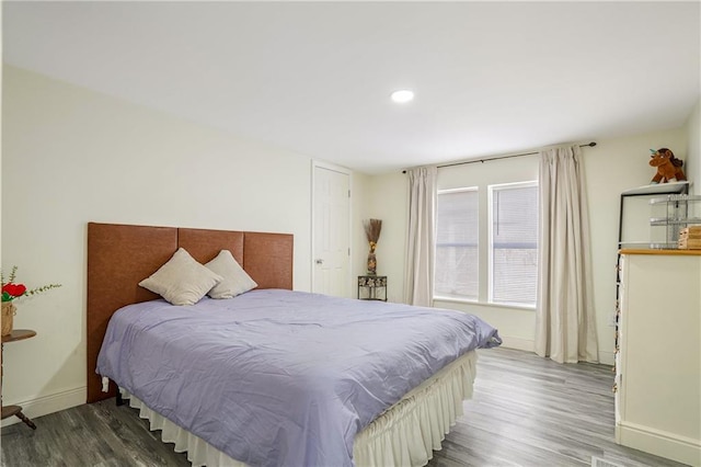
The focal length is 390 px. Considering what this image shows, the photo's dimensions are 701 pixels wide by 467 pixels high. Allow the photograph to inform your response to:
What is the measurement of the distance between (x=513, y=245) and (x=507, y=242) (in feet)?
0.23

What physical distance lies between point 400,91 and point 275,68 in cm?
94

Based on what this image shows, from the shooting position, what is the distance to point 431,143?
421 centimetres

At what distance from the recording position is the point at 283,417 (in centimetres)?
158

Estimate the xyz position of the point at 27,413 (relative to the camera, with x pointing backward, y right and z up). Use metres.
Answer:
(-2.64, -2.21, -1.23)

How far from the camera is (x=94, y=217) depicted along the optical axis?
2967 millimetres

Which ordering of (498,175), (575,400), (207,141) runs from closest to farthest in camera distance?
(575,400)
(207,141)
(498,175)

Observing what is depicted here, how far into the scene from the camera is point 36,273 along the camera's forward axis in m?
2.69

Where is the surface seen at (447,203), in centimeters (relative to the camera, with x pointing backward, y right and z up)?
(-523, 131, 41)

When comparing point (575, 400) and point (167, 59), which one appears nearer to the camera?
point (167, 59)

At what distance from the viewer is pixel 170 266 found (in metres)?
3.21

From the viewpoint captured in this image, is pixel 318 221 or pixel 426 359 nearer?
pixel 426 359

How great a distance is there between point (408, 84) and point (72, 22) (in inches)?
82.0

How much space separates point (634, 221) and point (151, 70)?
14.8 feet

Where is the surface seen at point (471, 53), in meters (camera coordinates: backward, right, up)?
(-2.41, 0.76, 1.13)

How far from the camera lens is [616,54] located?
241 cm

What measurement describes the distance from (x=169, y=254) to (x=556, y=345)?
3975 mm

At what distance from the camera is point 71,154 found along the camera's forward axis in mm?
2865

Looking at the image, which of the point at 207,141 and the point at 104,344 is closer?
the point at 104,344

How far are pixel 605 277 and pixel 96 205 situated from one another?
4774mm

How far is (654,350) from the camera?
238cm

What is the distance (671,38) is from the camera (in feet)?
7.39

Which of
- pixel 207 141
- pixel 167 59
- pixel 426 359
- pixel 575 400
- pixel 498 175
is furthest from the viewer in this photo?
pixel 498 175
